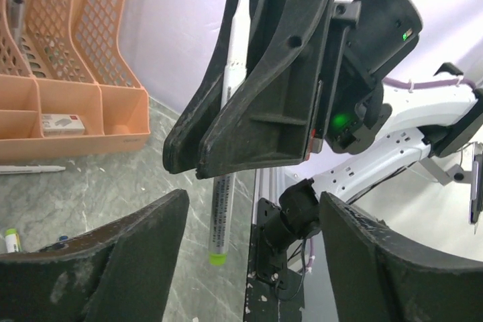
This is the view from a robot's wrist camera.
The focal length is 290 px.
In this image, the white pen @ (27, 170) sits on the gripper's left.
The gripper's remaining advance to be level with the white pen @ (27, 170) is 0.14 m.
